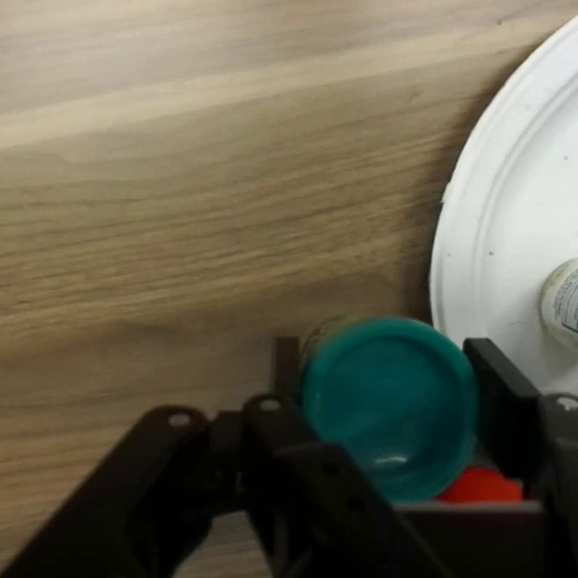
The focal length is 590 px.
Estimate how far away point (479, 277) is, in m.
0.23
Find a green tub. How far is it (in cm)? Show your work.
Location: (390, 414)
Edges: (329, 336), (466, 465)
Size in the image = √((466 - 329)² + (465 - 336)²) = 188 px
Actual size ≈ 5.1 cm
Depth = focal length · actual size / size in the image = 590 · 5.1 / 188 = 16.0 cm
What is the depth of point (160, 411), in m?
0.12
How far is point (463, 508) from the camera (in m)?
0.10
